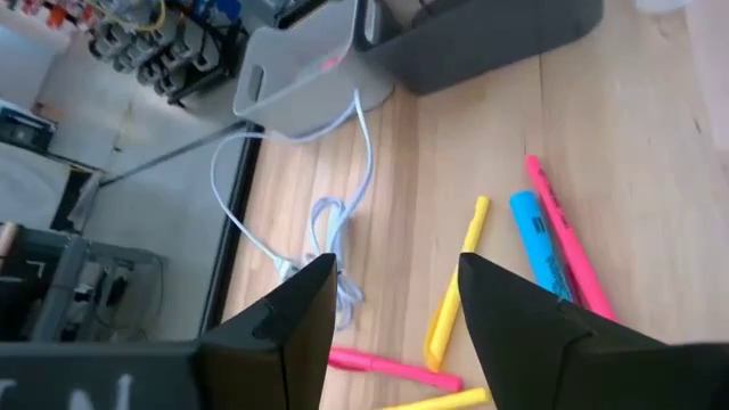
1. what depth is the pink marker near column 566, row 253 at
1) 39.7 cm
2) 23.6 cm
2
2. what depth is the blue marker near column 543, row 259 at
1) 85.7 cm
2) 23.7 cm
3) 45.1 cm
4) 163.2 cm
2
3. what depth is the surface at column 312, row 105 at
1) 20.5 cm
2) 41.2 cm
2
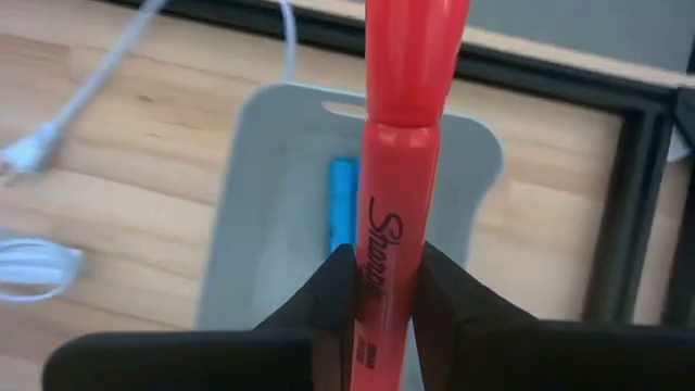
4. what depth is the blue marker near column 342, row 206 at
1) 5.5 cm
2) 2.7 cm
3) 23.4 cm
4) 11.4 cm
3
5. what depth is the pink-red marker near column 402, row 129 at
1) 7.1 cm
2) 13.9 cm
3) 53.0 cm
4) 27.2 cm
1
6. what depth is the surface at column 206, row 236 at
1) 43.6 cm
2) 25.8 cm
3) 9.1 cm
4) 15.3 cm
2
